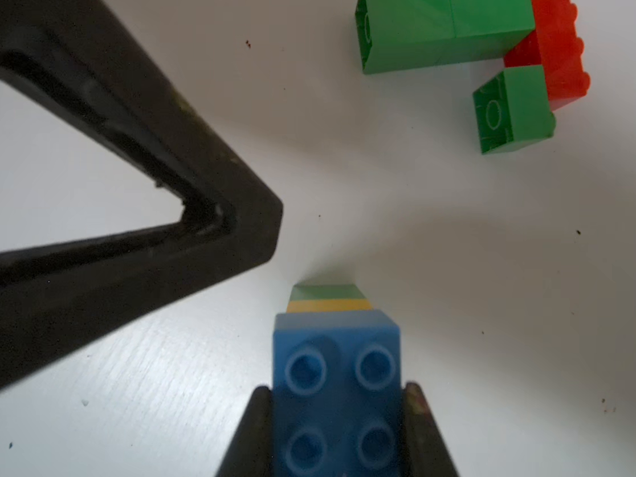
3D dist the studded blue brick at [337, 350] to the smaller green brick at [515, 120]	13.2 cm
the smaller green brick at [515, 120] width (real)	3.3 cm
